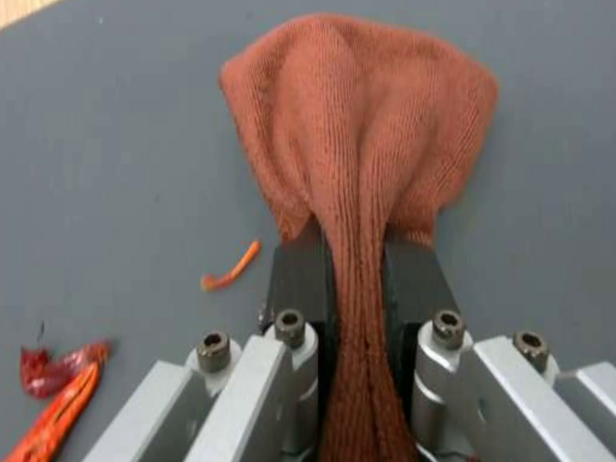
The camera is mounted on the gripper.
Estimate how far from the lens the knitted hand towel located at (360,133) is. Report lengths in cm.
About 13.5 cm from the camera.
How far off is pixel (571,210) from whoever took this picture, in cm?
Looks like 15.0 cm.
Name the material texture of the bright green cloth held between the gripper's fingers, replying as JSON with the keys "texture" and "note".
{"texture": "ribbed knit", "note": "The cloth between the fingers is rust-orange, not bright green."}
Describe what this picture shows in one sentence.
A robotic gripper with silver arms and black fingers holds a bunched-up, rust-colored knitted cloth over a dark gray surface, with a few red and orange objects lying to the left.
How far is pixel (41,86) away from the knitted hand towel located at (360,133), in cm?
Just about 20.1 cm.
